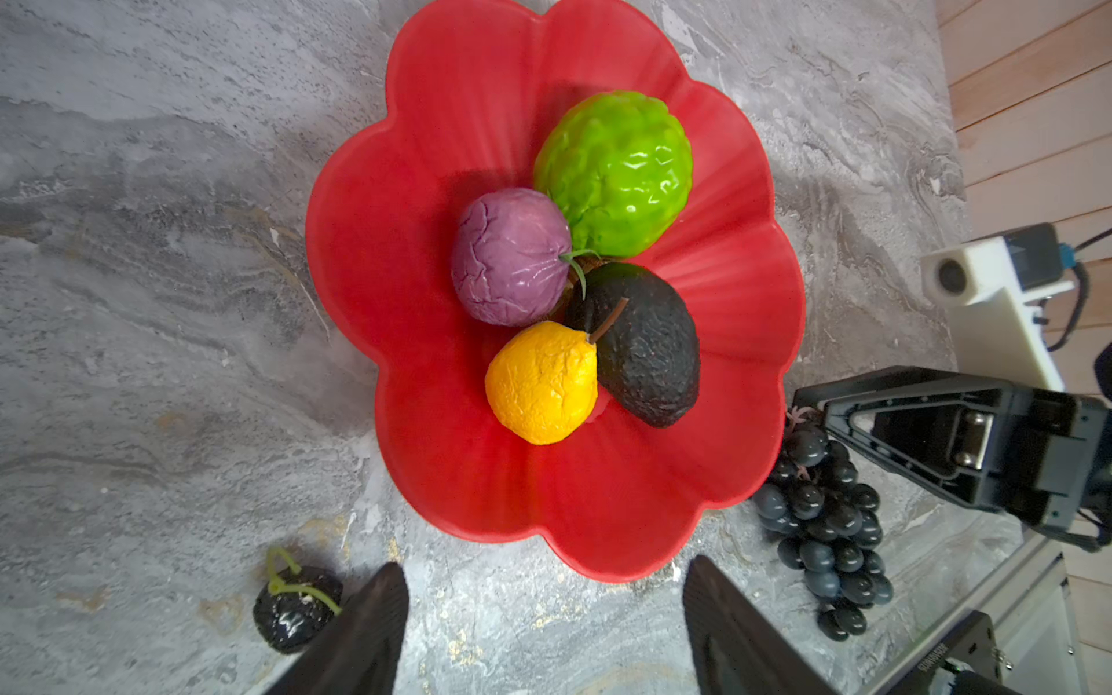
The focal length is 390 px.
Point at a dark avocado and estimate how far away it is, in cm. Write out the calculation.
Location: (646, 346)
Opposite edges: (592, 268), (686, 412)
Apparent size = √((686 - 592)² + (412 - 268)²) = 172 px
Real size ≈ 8.4 cm
Depth = focal length · real size / apparent size = 390 · 8.4 / 172 = 19.0 cm
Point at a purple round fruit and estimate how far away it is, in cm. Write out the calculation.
Location: (511, 255)
Opposite edges: (451, 250), (568, 263)
Apparent size = √((568 - 451)² + (263 - 250)²) = 118 px
Real size ≈ 5.1 cm
Depth = focal length · real size / apparent size = 390 · 5.1 / 118 = 16.9 cm
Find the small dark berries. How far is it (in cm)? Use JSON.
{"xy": [294, 607], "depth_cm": 14.9}
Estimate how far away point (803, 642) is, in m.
0.286
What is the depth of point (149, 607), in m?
0.147
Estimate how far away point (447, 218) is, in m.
0.193
